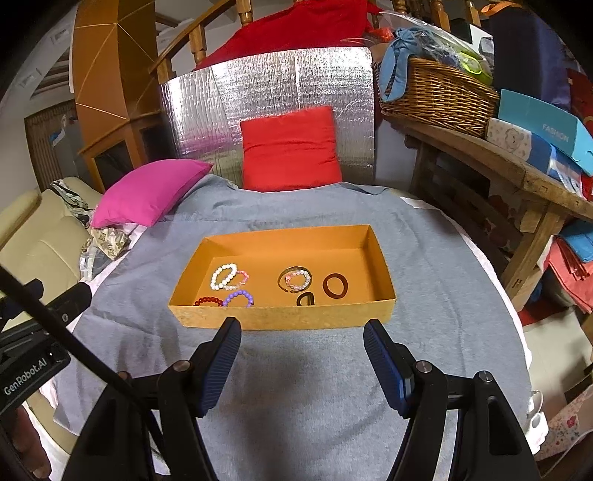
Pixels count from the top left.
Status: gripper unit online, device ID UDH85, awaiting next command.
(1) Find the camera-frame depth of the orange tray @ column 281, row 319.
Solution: Around 33 centimeters.
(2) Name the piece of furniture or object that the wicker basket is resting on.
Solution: A wooden bench or table
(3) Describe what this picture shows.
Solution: Two black gripper jaws point toward an orange tray of bracelets and bands on a grey cloth, with cushions, a wicker basket and household clutter around it.
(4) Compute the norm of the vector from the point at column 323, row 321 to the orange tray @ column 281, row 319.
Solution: About 6 centimeters apart.
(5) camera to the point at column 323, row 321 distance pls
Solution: Roughly 33 centimeters.
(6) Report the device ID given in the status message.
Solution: UDH85
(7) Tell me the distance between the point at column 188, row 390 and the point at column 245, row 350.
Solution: 28 centimeters or so.
